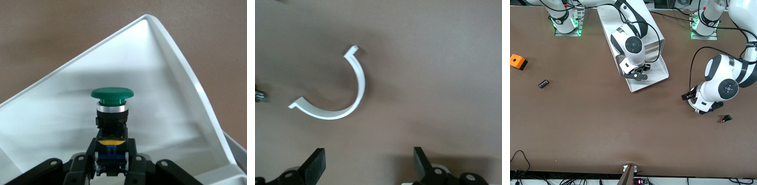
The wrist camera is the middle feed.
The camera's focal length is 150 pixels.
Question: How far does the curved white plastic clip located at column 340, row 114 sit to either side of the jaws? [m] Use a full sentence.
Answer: The lateral offset of the curved white plastic clip located at column 340, row 114 from the gripper fingertips is 0.073 m left.

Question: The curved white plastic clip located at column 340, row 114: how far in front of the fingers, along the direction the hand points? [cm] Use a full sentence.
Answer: The forward distance from the fingertips along the approach axis to the curved white plastic clip located at column 340, row 114 is 15.7 cm.

